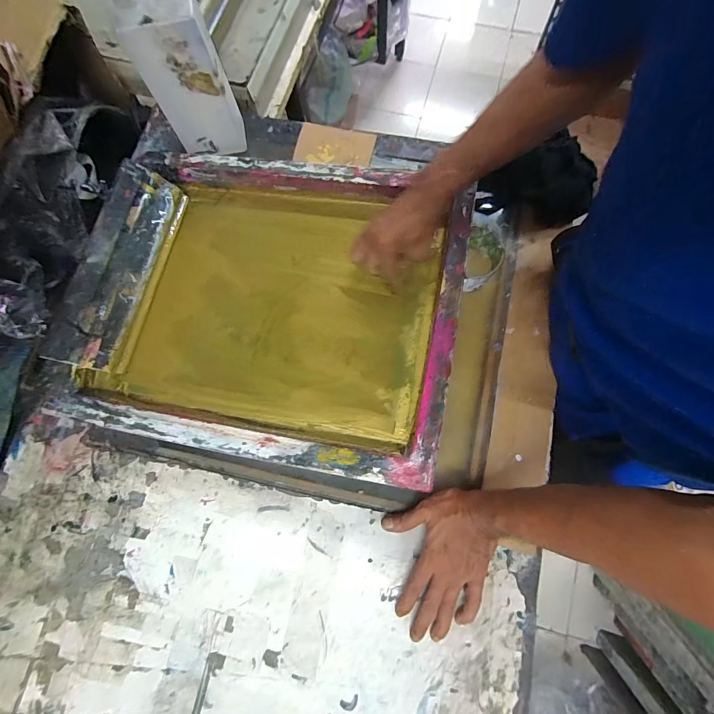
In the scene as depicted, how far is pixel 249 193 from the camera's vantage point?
542mm

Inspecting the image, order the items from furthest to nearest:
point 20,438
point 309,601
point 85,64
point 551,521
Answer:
point 85,64 > point 20,438 > point 309,601 > point 551,521

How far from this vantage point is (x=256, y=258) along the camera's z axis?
52.1 cm

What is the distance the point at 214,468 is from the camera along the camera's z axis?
1.555ft

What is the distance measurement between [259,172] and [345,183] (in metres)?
0.127

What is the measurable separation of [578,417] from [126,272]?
24.89 inches

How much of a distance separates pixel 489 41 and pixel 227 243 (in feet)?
6.062

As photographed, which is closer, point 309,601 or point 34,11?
point 309,601

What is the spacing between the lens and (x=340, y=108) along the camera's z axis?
1.393m

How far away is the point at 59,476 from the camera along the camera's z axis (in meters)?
0.469

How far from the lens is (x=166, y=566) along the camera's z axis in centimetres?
44.5

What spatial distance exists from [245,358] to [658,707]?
1.268 meters

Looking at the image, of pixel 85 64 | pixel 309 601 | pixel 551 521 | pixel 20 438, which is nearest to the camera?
pixel 551 521

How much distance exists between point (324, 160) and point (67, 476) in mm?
595

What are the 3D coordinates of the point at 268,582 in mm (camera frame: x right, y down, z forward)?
(-111, 281, 441)

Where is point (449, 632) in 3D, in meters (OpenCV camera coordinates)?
(0.109, 0.324, 0.416)

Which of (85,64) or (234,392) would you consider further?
(85,64)

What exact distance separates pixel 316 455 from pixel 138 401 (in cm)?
26.5

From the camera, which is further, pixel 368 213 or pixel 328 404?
pixel 368 213

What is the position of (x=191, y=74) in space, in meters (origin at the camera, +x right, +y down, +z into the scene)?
(-0.213, -0.363, 0.455)

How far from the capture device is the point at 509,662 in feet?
1.349

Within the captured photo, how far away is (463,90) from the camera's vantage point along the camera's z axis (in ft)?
5.230

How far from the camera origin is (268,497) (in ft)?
1.519
